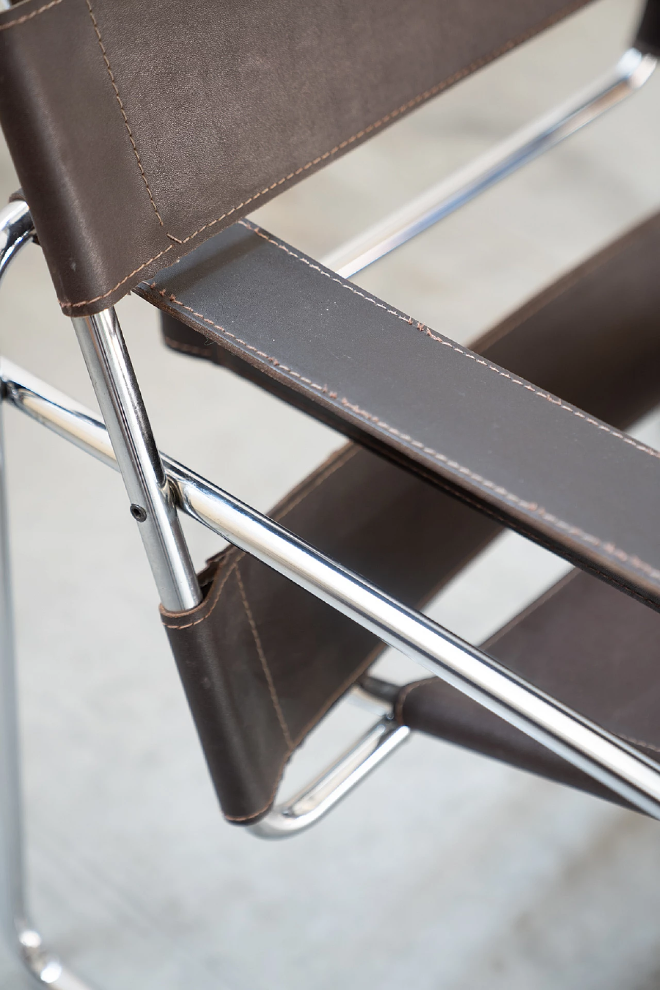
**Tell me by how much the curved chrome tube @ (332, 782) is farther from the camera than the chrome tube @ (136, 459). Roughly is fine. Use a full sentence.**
With the chrome tube @ (136, 459) set to zero depth, the curved chrome tube @ (332, 782) sits at 0.14 meters.

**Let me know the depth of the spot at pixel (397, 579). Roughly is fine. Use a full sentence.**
From where the picture was taken, the spot at pixel (397, 579) is about 0.86 meters away.

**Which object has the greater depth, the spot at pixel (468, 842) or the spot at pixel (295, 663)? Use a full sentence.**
Of the spot at pixel (468, 842) and the spot at pixel (295, 663), the one sitting further away is the spot at pixel (468, 842).

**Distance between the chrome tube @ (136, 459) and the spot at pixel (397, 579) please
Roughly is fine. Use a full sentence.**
A string stretched from the chrome tube @ (136, 459) to the spot at pixel (397, 579) would measure 0.22 meters.

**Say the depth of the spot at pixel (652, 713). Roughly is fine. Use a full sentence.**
In camera coordinates, the spot at pixel (652, 713) has a depth of 0.85 meters.

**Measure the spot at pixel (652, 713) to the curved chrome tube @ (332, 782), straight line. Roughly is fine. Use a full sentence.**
The Euclidean distance from the spot at pixel (652, 713) to the curved chrome tube @ (332, 782) measures 0.19 meters.

